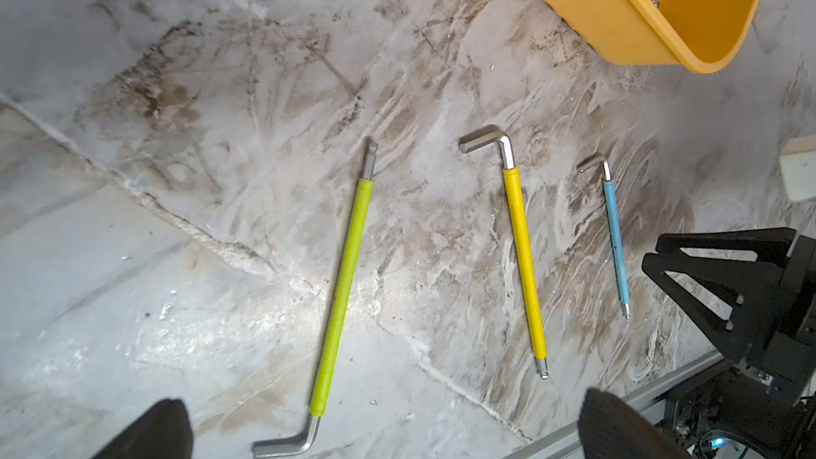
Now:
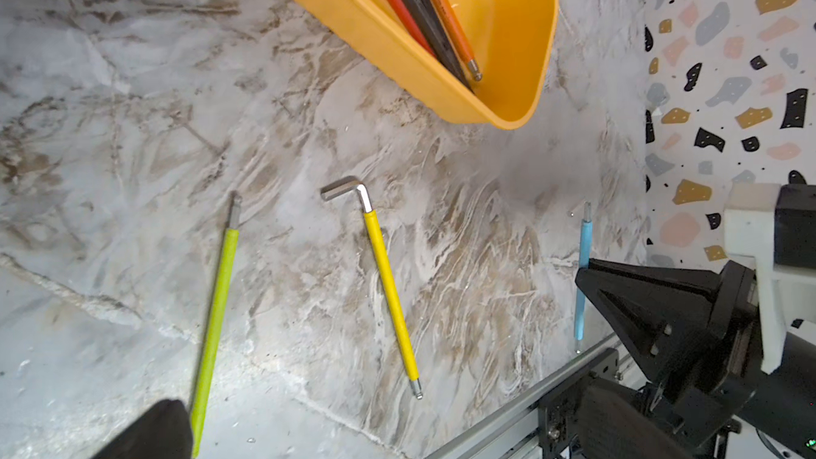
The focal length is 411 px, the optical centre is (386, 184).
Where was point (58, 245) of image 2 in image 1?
[196, 187]
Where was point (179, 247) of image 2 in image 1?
[311, 196]
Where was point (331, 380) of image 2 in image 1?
[455, 349]
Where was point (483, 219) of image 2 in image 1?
[634, 184]
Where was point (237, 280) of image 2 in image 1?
[367, 236]
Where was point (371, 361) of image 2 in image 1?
[497, 334]
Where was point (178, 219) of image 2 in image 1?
[312, 165]
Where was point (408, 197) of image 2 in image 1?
[553, 153]
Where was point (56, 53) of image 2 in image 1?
out of view
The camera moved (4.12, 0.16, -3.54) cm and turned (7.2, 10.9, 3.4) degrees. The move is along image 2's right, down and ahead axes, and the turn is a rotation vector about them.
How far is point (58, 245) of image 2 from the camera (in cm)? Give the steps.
In image 1: (196, 187)
Lens distortion: small
With the camera's turn undone = (196, 187) rotated by (-7.2, -10.9, -3.4) degrees = (90, 258)
Parallax in x = 90 - 58 = 32 px
Pixels from centre = 90 - 386 = -296 px
Depth = (focal length * move right - pixels from centre * move ahead) / parallax = (411 * 4.12 - (-296) * (-3.54)) / 32 = (1693.32 - 1047.84) / 32 = 645.48 / 32 = 20.2 cm
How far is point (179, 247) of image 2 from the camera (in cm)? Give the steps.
In image 1: (311, 196)
Lens distortion: small
With the camera's turn undone = (311, 196) rotated by (-7.2, -10.9, -3.4) degrees = (227, 258)
Parallax in x = 227 - 179 = 48 px
Pixels from centre = 227 - 386 = -159 px
Depth = (focal length * move right - pixels from centre * move ahead) / parallax = (411 * 4.12 - (-159) * (-3.54)) / 48 = (1693.32 - 562.86) / 48 = 1130.46 / 48 = 23.6 cm
